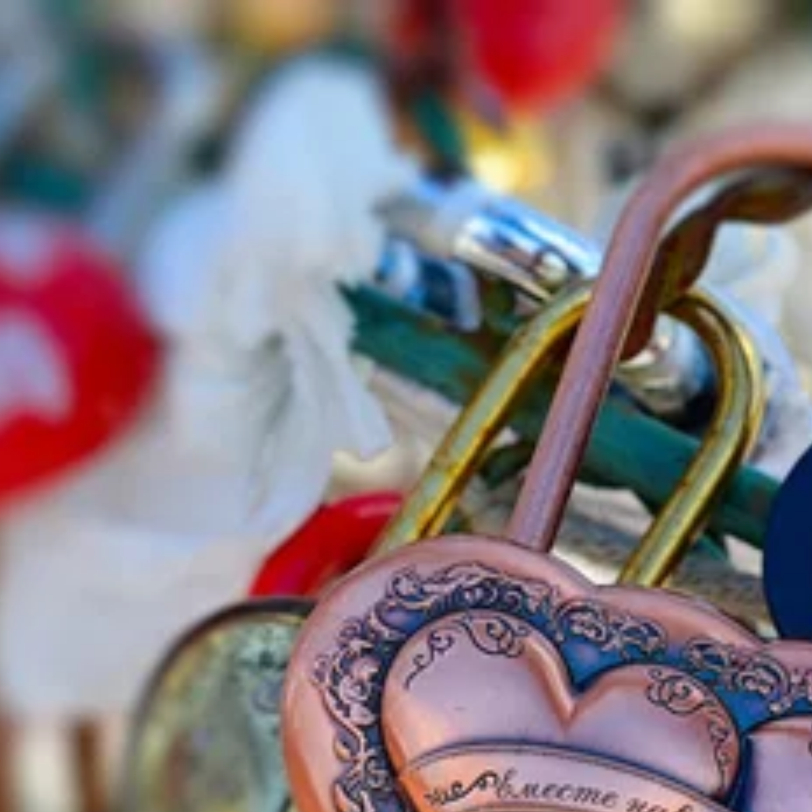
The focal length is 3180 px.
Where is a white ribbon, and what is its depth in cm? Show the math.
Pixel: (215, 404)
Endpoints: (54, 712), (369, 82)
Apparent size = sqrt((369 - 54)^2 + (712 - 82)^2) = 704 px
Real size: about 7.7 cm
Distance = focal length * real size / apparent size = 3180 * 7.7 / 704 = 34.8 cm
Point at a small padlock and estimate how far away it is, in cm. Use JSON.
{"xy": [635, 747], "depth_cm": 24.5}
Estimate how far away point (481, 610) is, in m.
0.248
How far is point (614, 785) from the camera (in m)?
0.245
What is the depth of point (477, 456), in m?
0.264
